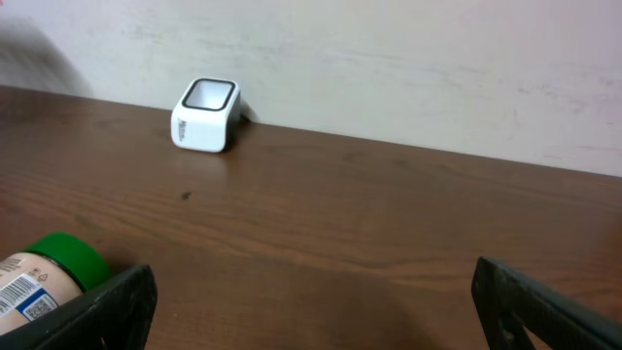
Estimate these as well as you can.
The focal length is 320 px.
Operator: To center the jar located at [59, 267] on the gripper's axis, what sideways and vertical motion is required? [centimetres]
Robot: Move the gripper 17 cm left and 8 cm down.
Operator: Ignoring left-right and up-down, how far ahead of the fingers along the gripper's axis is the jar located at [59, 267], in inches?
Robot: 4 in.
